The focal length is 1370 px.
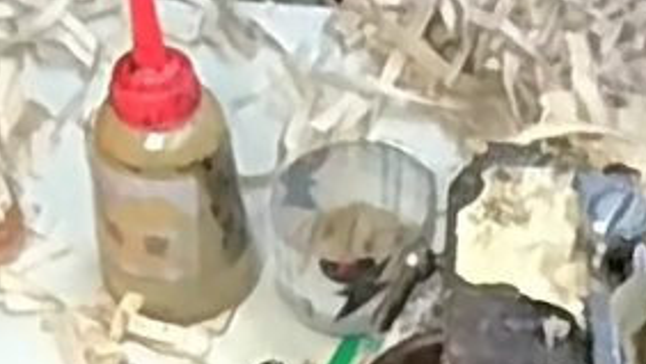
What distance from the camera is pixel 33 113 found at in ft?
2.162

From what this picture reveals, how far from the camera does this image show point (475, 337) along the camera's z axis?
405mm

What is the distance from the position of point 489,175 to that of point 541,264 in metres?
0.041

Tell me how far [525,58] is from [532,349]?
10.68 inches

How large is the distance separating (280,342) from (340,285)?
44 mm

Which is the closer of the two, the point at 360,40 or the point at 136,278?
the point at 136,278

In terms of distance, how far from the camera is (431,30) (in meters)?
0.676

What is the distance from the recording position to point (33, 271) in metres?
0.607

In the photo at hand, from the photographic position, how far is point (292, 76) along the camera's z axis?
0.672 metres

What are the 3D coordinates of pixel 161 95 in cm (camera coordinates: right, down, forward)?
(-6.1, -3.3, 51.6)

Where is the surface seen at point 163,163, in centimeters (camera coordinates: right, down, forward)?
(-6.1, -0.7, 52.4)

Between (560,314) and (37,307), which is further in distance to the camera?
(37,307)

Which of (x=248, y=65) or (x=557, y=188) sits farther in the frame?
(x=248, y=65)

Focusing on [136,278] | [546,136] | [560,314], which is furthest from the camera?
[136,278]

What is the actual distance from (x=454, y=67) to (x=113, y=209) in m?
0.203

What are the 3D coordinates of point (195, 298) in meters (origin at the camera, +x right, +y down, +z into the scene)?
(-0.053, 0.049, 0.576)

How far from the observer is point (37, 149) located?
2.170ft

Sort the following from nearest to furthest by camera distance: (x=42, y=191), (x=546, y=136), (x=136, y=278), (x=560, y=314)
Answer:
(x=560, y=314), (x=546, y=136), (x=136, y=278), (x=42, y=191)

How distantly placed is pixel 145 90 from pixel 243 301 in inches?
4.78

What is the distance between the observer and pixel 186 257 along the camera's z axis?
553 millimetres

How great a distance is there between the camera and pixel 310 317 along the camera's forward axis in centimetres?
57.5

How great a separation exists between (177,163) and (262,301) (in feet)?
0.316

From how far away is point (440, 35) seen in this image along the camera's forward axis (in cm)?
67.5
